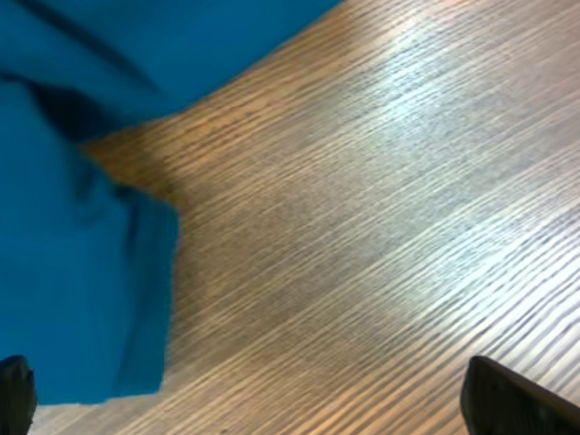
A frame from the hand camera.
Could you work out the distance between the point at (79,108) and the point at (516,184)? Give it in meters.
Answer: approximately 0.217 metres
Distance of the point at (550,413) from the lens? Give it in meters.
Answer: approximately 0.072 metres
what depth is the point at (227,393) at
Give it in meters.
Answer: approximately 0.193 metres
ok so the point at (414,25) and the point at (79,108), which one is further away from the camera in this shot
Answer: the point at (414,25)
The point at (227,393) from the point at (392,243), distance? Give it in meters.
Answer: approximately 0.104 metres
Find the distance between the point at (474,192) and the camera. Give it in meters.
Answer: approximately 0.235 metres
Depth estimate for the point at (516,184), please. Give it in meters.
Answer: approximately 0.244 metres
